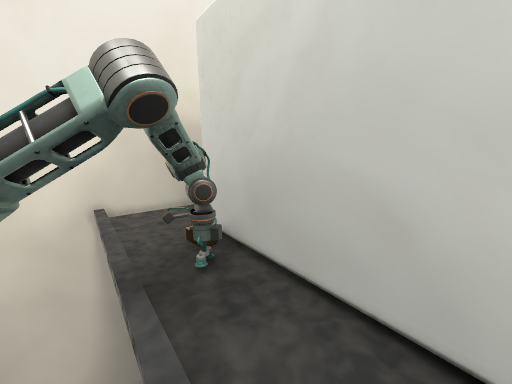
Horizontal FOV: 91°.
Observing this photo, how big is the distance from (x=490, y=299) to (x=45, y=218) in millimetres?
1322

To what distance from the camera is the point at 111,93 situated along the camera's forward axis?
31.2cm

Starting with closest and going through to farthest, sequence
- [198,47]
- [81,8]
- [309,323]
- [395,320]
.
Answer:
[395,320] → [309,323] → [198,47] → [81,8]

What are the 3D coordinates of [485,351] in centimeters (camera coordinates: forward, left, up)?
(30.5, -27.9, -19.4)

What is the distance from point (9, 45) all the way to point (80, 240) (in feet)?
2.48

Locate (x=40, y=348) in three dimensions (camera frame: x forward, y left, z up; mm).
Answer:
(1055, 906, -658)

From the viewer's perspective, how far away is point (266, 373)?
1.143 feet

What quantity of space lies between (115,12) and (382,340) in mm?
1407

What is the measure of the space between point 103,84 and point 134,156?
91.6 centimetres

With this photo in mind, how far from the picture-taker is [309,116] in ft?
1.59

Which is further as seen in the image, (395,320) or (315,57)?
(315,57)

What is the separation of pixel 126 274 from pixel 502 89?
67.2 cm

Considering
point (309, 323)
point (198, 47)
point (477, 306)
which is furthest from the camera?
point (198, 47)

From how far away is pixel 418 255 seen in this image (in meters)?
0.35

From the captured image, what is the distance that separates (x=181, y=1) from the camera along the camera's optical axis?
117.7cm

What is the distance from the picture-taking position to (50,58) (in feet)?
3.09

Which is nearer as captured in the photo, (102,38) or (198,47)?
(198,47)

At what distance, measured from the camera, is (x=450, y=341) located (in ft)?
1.10

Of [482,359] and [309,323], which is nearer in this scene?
[482,359]

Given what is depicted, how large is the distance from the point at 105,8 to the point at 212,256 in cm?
109.4

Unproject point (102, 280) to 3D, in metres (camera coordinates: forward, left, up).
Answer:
(1.154, 0.707, -0.407)

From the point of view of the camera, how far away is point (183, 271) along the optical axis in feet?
2.07

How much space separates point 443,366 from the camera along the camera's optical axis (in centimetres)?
35.5
